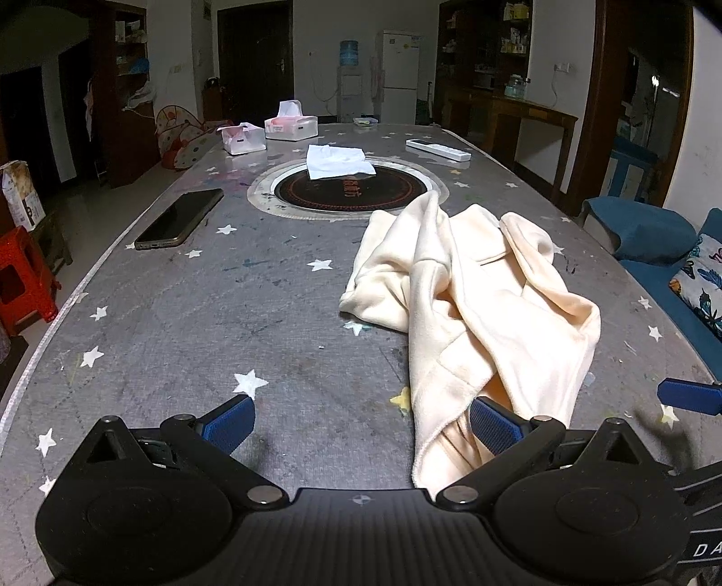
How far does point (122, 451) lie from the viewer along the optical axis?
6.7cm

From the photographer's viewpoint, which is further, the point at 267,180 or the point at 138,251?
the point at 267,180

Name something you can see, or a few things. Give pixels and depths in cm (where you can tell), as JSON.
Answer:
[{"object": "white fridge", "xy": [399, 76], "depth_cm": 358.1}, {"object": "built-in hotpot burner", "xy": [347, 189], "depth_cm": 49.0}, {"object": "red stool", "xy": [22, 279]}, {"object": "grey star-print table cover", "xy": [180, 315], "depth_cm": 26.4}, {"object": "phone", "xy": [180, 218], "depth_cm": 39.4}]

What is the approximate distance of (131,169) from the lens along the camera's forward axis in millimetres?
2775

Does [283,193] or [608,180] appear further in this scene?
[608,180]

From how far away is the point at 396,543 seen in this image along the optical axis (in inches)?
1.85

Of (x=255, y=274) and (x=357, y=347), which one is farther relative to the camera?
(x=255, y=274)

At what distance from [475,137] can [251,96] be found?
305.1 cm

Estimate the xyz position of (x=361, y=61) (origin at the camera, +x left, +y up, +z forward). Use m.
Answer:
(0.024, 3.537, 3.654)

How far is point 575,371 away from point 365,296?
0.16 m

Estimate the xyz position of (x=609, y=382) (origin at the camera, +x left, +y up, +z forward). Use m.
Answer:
(-0.200, -0.053, 0.215)

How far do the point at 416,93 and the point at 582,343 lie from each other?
470.3cm

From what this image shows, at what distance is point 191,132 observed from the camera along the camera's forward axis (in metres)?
3.02

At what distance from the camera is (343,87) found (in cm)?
387.7

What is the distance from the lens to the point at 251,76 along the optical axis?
3573 millimetres

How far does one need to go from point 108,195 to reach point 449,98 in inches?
133.84

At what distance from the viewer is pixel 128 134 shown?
2571mm

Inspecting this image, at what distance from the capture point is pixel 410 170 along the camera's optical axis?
568 mm
